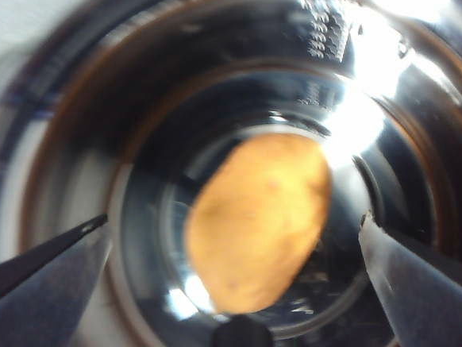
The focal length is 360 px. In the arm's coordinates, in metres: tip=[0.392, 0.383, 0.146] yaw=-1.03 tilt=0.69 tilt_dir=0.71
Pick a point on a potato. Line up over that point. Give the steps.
Potato: at (258, 220)
Going straight down, the gripper lands at: (242, 229)
Offset right in the picture ~ 0.007 m
Offset up in the picture ~ 0.004 m
Picture right, in the arm's axes = (cos(yaw), sin(yaw)) = (cos(-1.03), sin(-1.03)) = (0.515, -0.857)
Picture up, in the arm's axes = (-sin(yaw), cos(yaw)) = (0.857, 0.515)
Move = offset right * picture right + offset up * picture up = 0.007 * (0.515, -0.857) + 0.004 * (0.857, 0.515) = (0.007, -0.004) m
Target = tip + move = (0.392, 0.383) + (0.007, -0.004) = (0.399, 0.379) m
Length of the move = sqrt(0.007**2 + (-0.004)**2) = 0.008 m
Lined up before the move (within 0.02 m)? 0.008 < 0.02, so yes
